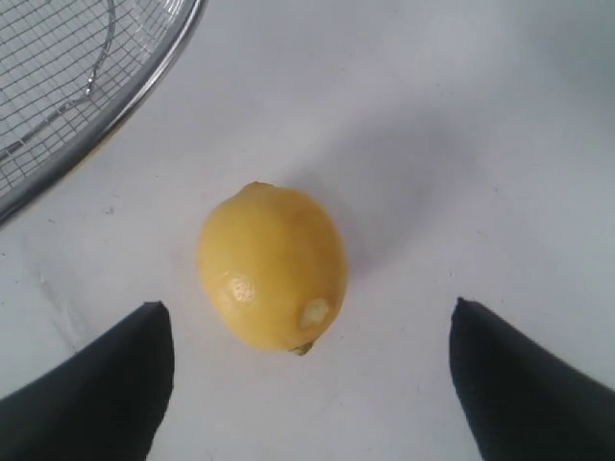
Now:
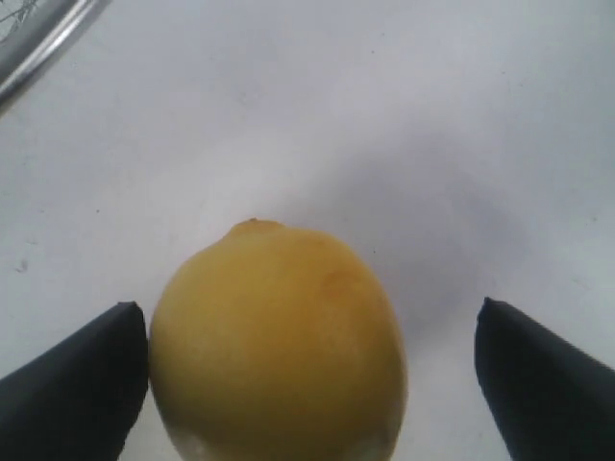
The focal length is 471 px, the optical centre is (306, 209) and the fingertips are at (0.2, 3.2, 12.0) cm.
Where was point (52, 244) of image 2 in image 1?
[128, 197]
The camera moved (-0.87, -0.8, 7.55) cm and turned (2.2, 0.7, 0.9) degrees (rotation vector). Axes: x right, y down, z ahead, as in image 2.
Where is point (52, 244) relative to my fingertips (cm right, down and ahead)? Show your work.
Match in image 1: (128, 197)
Lens distortion: small
Corrected for the turn = (128, 197) rotated by (-2.2, -0.7, -0.9) degrees = (121, 218)
Parallax in x = 121 - 52 = 69 px
Pixels from centre = 121 - 306 = -185 px
Depth = (focal length × move right - pixels from centre × move ahead) / parallax = (471 × (-0.87) - (-185) × 7.55) / 69 = (-409.77 - (-1396.75)) / 69 = 986.98 / 69 = 14.3 cm
Right of the camera = (x - centre x) × depth / focal length = (52 - 306) × 14.3 / 471 = -7.7 cm
Down from the camera = (y - centre y) × depth / focal length = (244 - 209) × 14.3 / 471 = 1.1 cm
From the fingertips = (right, down, depth) - fingertips = (-7.7, 1.1, 14.3) - (0.2, 3.2, 12.0) = (-7.9, -2.1, 2.3) cm
Between the fingers? no
